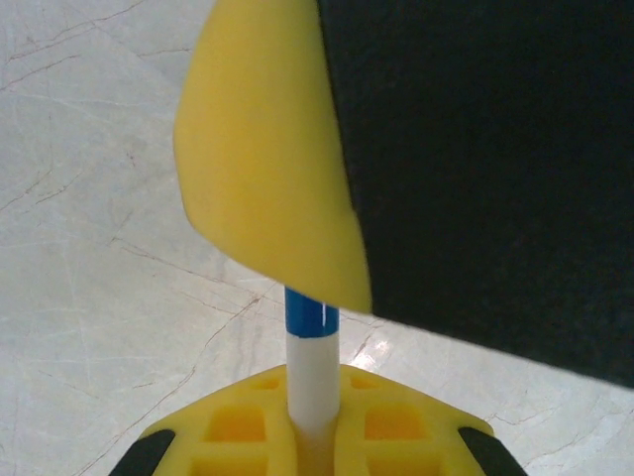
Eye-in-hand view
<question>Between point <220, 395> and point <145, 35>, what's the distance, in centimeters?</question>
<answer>13.2 centimeters</answer>
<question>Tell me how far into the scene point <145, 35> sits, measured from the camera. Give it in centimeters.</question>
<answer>14.2 centimeters</answer>
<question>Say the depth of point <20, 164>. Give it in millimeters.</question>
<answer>130 millimeters</answer>
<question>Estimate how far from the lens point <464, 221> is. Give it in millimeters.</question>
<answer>29 millimeters</answer>
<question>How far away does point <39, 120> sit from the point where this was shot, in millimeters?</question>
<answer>132 millimeters</answer>
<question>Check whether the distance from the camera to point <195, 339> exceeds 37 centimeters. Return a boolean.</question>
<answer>false</answer>
